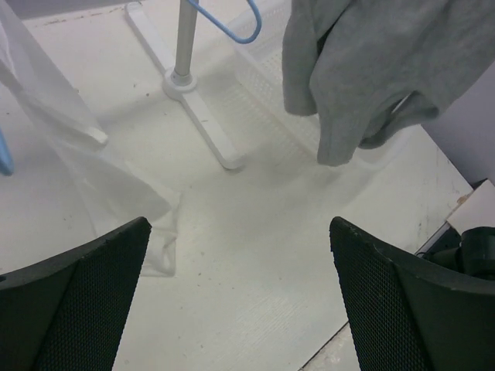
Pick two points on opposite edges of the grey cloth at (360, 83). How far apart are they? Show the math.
Real size ≈ 18.3 cm
Edge pixels: (283, 83), (473, 83)
Size in the image = 473 - 283 = 190 px
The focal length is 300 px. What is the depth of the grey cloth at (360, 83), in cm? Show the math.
Depth = focal length · real size / size in the image = 300 · 18.3 / 190 = 28.9 cm
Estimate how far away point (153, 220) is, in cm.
43.8
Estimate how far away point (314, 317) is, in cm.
45.7
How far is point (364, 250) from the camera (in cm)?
10.8
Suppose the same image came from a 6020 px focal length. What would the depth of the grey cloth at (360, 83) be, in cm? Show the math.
Depth = focal length · real size / size in the image = 6020 · 18.3 / 190 = 579.8 cm
